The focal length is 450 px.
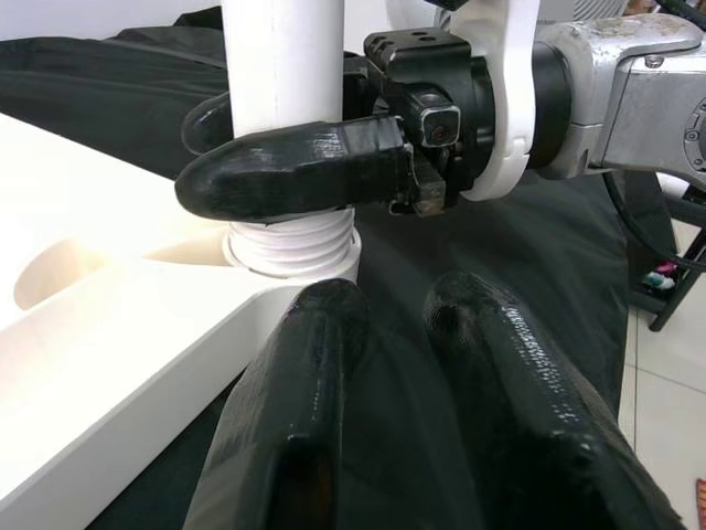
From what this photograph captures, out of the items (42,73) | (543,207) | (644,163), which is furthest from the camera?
(42,73)

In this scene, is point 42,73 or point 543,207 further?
point 42,73

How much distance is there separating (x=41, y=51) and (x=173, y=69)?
137 mm

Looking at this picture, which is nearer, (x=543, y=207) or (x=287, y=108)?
(x=287, y=108)

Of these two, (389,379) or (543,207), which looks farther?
(543,207)

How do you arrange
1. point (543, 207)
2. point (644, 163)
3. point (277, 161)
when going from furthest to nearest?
point (543, 207) > point (644, 163) > point (277, 161)

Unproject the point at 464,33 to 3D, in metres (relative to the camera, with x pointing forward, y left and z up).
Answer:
(0.141, -0.034, 0.072)

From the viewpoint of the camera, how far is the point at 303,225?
0.475 feet

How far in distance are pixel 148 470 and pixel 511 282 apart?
184 mm

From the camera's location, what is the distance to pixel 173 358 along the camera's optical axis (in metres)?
0.124

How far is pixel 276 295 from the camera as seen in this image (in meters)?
0.150

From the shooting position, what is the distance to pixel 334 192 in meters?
0.127

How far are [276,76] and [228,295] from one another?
68 millimetres

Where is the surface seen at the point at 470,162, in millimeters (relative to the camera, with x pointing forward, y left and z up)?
(147, -37, 32)

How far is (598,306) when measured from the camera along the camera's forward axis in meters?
0.233

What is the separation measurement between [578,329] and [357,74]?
0.159m

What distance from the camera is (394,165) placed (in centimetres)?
12.7

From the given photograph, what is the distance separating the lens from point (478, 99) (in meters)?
0.138

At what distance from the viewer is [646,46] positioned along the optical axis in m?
0.144

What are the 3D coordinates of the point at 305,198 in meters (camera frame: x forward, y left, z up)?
(0.125, 0.015, 0.017)

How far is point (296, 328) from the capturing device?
73mm

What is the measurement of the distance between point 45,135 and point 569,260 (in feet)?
0.959

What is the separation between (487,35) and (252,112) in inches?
2.93
